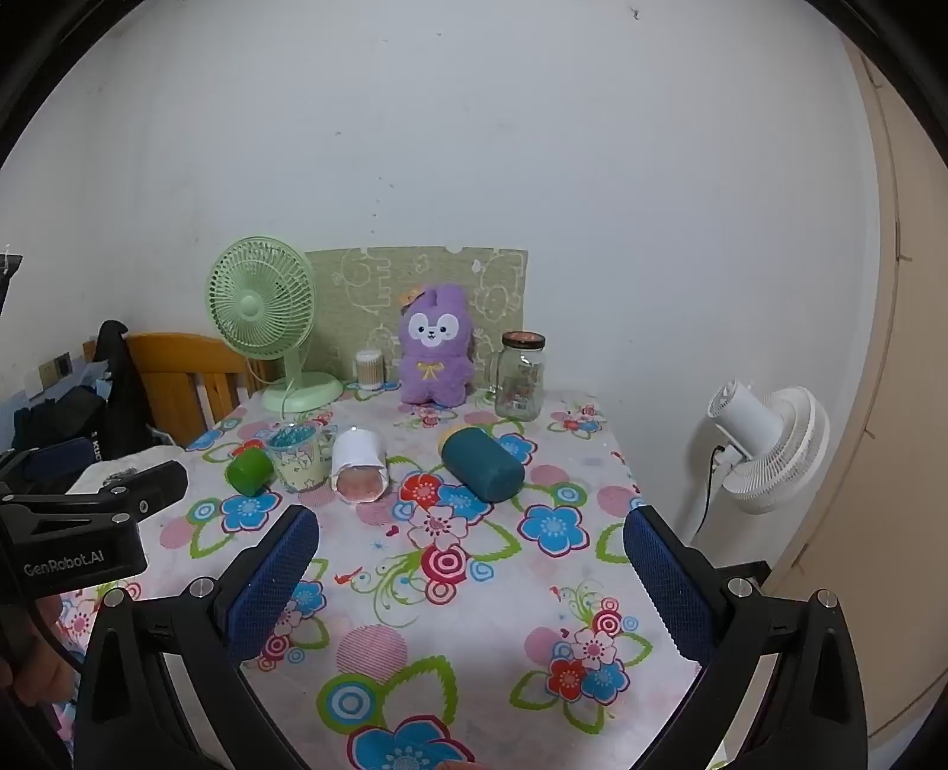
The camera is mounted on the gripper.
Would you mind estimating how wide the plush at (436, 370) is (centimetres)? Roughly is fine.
Around 12 cm across.
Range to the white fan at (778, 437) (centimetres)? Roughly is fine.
It's 53 cm away.
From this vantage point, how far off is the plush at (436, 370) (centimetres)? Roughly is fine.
Somewhere near 64 cm.
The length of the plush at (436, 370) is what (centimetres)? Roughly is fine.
I'd say 23 cm.
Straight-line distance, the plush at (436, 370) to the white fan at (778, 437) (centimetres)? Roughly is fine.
It comes to 69 cm.
